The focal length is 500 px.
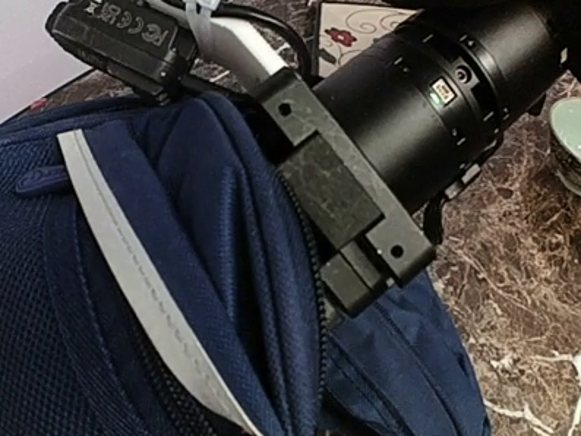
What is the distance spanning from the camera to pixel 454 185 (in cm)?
16.3

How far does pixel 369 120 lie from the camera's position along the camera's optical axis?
0.144m

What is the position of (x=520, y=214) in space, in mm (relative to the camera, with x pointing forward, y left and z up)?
(430, -211, 2)

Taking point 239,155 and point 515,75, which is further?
point 515,75

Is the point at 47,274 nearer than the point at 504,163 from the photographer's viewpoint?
Yes

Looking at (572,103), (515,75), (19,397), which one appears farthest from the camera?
(572,103)

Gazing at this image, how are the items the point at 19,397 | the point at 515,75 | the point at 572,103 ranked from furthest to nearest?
the point at 572,103
the point at 515,75
the point at 19,397

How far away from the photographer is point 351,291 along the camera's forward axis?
12.9 centimetres

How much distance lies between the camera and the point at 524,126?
51.3cm

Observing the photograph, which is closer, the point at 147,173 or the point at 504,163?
the point at 147,173

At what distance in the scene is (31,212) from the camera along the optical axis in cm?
12.3

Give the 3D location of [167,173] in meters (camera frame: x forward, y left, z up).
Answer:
(0.122, 0.031, 0.011)

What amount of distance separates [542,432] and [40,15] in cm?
62.3

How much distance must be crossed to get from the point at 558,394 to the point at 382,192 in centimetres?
29.5

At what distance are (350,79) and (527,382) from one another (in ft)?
0.936

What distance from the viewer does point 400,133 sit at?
143 mm

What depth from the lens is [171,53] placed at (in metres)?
0.151

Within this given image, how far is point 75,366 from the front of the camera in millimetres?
99

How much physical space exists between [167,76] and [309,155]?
60mm

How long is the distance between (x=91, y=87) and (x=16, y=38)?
4.18 inches

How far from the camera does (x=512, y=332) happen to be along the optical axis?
35.4 centimetres

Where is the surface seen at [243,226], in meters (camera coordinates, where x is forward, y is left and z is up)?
(0.109, 0.010, -0.002)

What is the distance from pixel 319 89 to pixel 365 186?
47 millimetres
